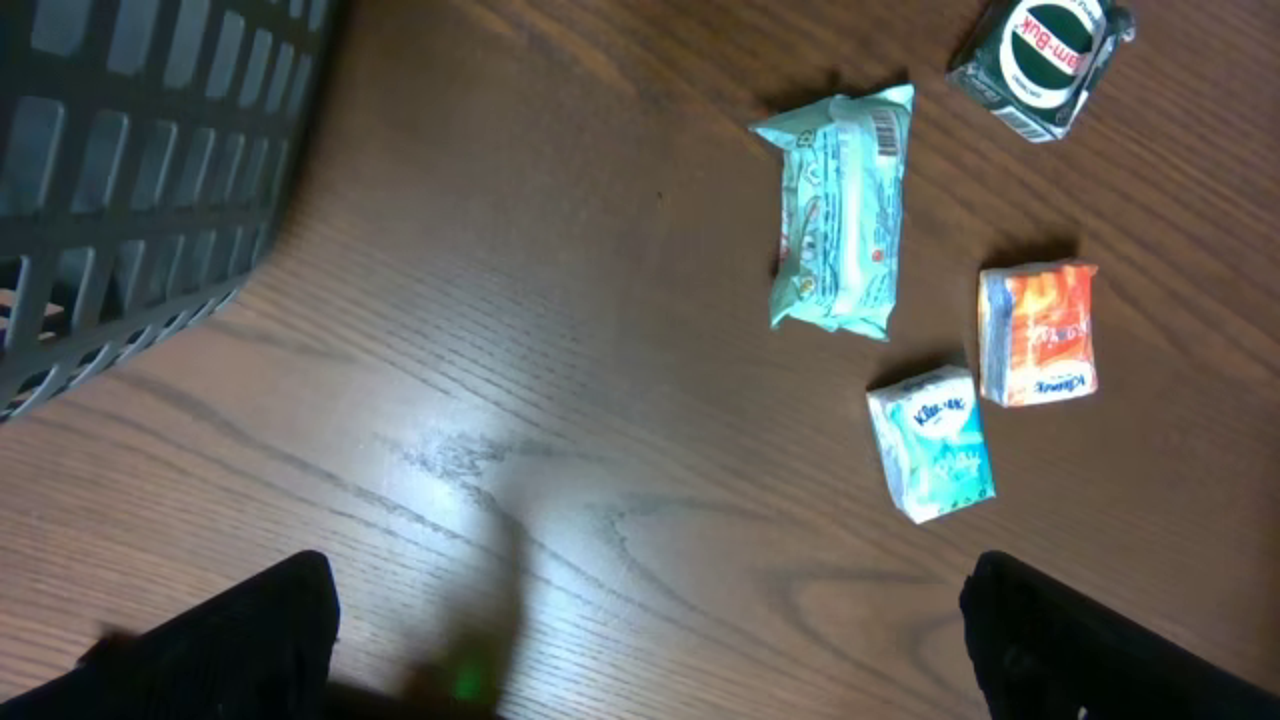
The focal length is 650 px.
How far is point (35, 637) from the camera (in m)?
0.36
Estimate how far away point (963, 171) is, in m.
0.34
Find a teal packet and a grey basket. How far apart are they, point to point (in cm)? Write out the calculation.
Teal packet: pixel (843, 137), depth ≈ 30.0 cm
Grey basket: pixel (157, 89), depth ≈ 16.9 cm
Offset across the image ≈ 22.2 cm
Depth offset = 30.0 - 16.9 = 13.1 cm
Distance = √(offset across the image² + depth offset²) = √(22.2² + 13.1²) = 25.8 cm
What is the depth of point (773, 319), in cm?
34.7
